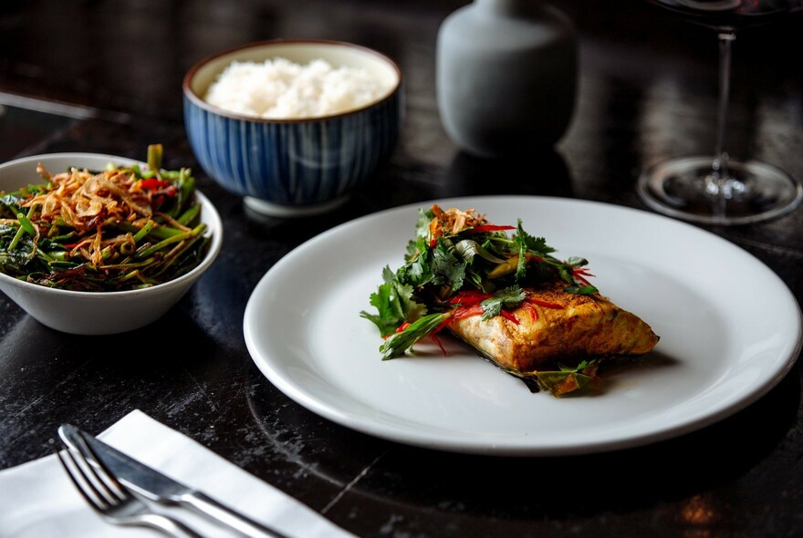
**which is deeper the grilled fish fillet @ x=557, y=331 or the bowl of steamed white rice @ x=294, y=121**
It's the bowl of steamed white rice.

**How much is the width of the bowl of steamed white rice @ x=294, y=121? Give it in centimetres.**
Approximately 12.0 cm.

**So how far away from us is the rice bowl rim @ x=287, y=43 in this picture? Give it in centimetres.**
That's 84.9 cm.

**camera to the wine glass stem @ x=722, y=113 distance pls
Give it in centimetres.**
Maybe 80.9 cm.

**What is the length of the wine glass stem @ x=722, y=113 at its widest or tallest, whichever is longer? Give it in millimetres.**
around 93 mm

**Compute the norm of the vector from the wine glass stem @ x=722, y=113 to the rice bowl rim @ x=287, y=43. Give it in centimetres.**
Roughly 26.0 cm.

